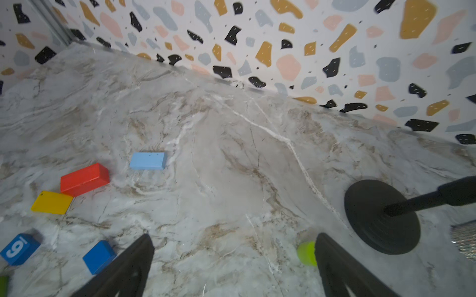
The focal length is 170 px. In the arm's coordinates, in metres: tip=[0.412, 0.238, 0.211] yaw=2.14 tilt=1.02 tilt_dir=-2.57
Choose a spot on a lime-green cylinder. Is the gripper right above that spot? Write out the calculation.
Lime-green cylinder: at (306, 253)
Going straight down, the gripper lands at: (232, 251)
Offset right in the image: about 0.106 m
Offset up in the image: about -0.004 m
Image right, in the arm's axes = (cos(yaw), sin(yaw)) = (cos(2.14), sin(2.14)) = (-0.539, 0.842)
Image up, in the arm's axes = (-sin(yaw), cos(yaw)) = (-0.842, -0.539)
Move = offset right * image right + offset up * image up = 0.106 * (-0.539, 0.842) + (-0.004) * (-0.842, -0.539) = (-0.054, 0.091) m
Target = tip + move = (0.412, 0.238) + (-0.054, 0.091) = (0.358, 0.329) m
Length of the move = sqrt((-0.054)^2 + 0.091^2) = 0.106 m
Lined up (within 0.02 m)? 0.106 >= 0.02, so no
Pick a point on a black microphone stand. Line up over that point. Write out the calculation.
Black microphone stand: at (381, 218)
Going straight down, the gripper lands at: (232, 251)
Offset right in the image: about 0.246 m
Offset up in the image: about 0.042 m
Image right, in the arm's axes = (cos(yaw), sin(yaw)) = (cos(2.14), sin(2.14)) = (-0.539, 0.842)
Image up, in the arm's axes = (-sin(yaw), cos(yaw)) = (-0.842, -0.539)
Move = offset right * image right + offset up * image up = 0.246 * (-0.539, 0.842) + 0.042 * (-0.842, -0.539) = (-0.168, 0.184) m
Target = tip + move = (0.412, 0.238) + (-0.168, 0.184) = (0.244, 0.422) m
Length of the move = sqrt((-0.168)^2 + 0.184^2) = 0.249 m
Already lined up (within 0.02 m)? 0.249 >= 0.02, so no
